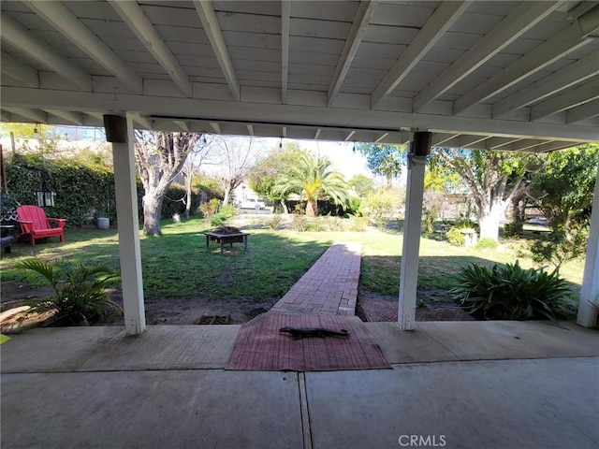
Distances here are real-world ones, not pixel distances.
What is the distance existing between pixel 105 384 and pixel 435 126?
3793 millimetres

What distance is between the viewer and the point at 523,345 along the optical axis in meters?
2.80

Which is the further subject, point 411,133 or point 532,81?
point 411,133

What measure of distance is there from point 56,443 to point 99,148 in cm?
1265

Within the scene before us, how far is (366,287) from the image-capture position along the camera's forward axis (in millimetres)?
4863

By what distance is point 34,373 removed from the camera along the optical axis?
2.17 metres

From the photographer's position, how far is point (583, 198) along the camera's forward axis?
262 inches

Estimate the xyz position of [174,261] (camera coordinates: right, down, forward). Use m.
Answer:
(-2.85, 0.84, 6.01)

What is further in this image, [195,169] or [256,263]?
[195,169]

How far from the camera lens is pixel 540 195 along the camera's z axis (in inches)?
243

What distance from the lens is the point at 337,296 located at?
13.9 ft

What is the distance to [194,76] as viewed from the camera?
7.64 ft

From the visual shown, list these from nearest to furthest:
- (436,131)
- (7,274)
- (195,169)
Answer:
1. (436,131)
2. (7,274)
3. (195,169)

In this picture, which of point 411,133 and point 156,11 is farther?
point 411,133

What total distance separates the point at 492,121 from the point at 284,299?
11.2 ft

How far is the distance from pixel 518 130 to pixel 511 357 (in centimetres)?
234

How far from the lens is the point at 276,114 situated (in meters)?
2.58

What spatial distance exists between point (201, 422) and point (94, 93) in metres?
2.84

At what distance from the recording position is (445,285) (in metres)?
5.02

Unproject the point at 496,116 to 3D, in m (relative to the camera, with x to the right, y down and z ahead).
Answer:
(2.05, -1.12, 2.74)

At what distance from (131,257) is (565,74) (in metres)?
4.09

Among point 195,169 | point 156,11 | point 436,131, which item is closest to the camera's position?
point 156,11

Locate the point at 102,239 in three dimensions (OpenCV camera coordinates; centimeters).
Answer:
(-574, 45, 766)
